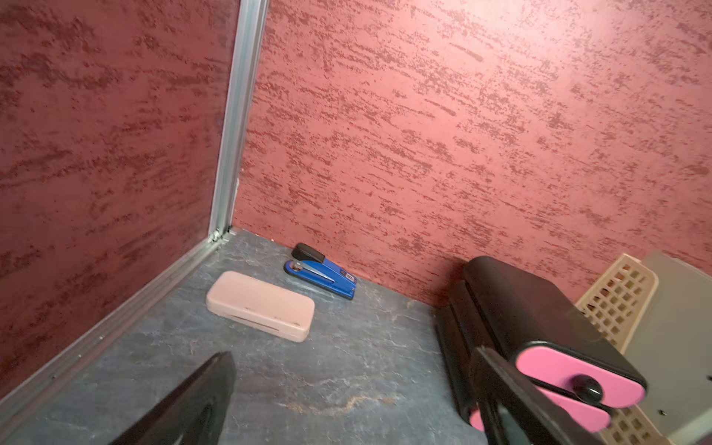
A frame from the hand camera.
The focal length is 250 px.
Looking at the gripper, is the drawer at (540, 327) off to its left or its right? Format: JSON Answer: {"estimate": "right"}
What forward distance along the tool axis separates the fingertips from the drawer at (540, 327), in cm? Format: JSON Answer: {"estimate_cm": 17.6}
